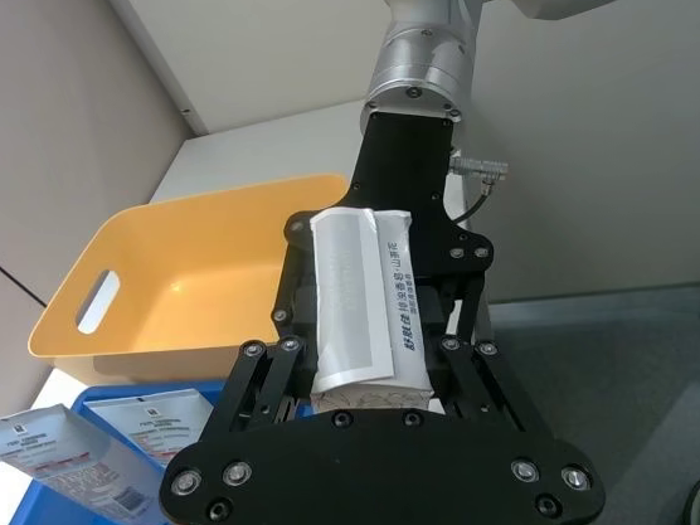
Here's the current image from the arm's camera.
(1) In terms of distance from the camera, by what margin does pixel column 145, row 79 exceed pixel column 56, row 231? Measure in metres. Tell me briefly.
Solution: About 0.187 m.
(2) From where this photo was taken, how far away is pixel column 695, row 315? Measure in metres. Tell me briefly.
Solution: That's 1.213 m.
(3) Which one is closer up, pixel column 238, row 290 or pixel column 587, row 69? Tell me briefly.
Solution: Should be pixel column 238, row 290.
